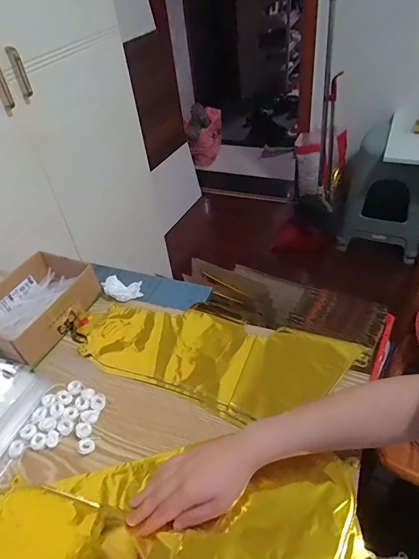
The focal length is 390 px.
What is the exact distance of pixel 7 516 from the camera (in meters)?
0.45

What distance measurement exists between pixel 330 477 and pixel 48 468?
340mm

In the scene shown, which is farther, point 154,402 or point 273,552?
point 154,402

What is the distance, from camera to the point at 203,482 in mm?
414

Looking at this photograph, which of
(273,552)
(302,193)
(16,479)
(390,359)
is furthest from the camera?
(302,193)

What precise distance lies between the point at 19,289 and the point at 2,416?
23.6 centimetres

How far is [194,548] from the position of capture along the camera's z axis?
1.340 ft

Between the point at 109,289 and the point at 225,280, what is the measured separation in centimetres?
27.8

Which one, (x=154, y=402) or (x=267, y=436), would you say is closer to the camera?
(x=267, y=436)

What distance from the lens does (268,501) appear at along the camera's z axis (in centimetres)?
44.0

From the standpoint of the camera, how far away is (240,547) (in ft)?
1.33

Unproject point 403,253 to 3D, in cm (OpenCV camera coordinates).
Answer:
(101.6, -13.9, 205.5)

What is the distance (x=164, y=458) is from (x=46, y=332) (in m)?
0.27

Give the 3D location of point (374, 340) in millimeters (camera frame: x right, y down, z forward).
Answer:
(381, 142, 905)

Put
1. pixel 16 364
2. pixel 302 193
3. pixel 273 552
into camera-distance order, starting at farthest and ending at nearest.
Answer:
pixel 302 193, pixel 16 364, pixel 273 552

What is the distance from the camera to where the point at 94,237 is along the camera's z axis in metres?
1.58

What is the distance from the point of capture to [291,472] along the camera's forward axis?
18.23 inches

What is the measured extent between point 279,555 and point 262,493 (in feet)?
0.20

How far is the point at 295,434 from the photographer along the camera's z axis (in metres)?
0.42

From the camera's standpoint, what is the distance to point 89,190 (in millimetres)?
1496

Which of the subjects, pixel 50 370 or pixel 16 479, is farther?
pixel 50 370

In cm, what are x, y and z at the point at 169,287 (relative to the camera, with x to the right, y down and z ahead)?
(-7.7, 1.6, 75.2)

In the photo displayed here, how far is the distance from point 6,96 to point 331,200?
173.6 cm
